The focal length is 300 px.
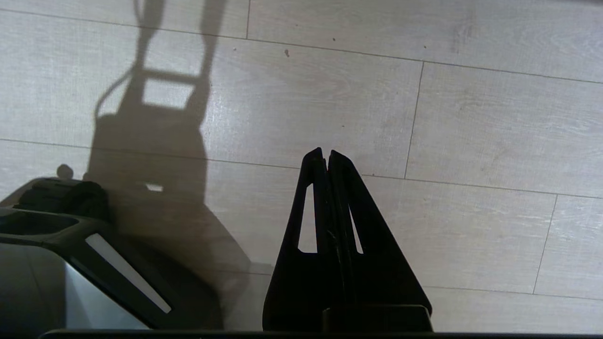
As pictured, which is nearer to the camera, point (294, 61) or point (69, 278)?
point (69, 278)

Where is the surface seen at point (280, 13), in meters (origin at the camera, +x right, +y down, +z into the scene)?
(-0.032, -0.250, 0.479)

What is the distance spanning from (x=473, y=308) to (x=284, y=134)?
49.2cm

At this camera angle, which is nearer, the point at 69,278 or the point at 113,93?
the point at 69,278

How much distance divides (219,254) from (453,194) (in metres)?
0.43

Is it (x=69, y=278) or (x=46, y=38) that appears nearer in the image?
(x=69, y=278)

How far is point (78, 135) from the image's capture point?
1.631 ft

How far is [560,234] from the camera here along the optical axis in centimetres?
56.0

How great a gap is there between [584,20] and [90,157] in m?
0.85

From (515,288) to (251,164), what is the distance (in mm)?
553

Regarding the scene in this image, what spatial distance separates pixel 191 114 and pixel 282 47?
0.606ft

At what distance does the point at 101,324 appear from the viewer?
0.29 meters

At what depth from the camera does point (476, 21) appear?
1.609 ft

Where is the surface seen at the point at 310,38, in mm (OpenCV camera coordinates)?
(15, -214, 486)

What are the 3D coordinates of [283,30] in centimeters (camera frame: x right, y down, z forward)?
(-2.8, -22.5, 48.3)

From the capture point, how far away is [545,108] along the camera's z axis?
0.52 m

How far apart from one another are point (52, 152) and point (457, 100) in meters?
0.68

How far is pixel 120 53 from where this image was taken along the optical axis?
0.48m

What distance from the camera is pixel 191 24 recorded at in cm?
47.6

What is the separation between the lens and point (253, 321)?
56.4 centimetres

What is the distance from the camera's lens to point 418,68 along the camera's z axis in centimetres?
50.0
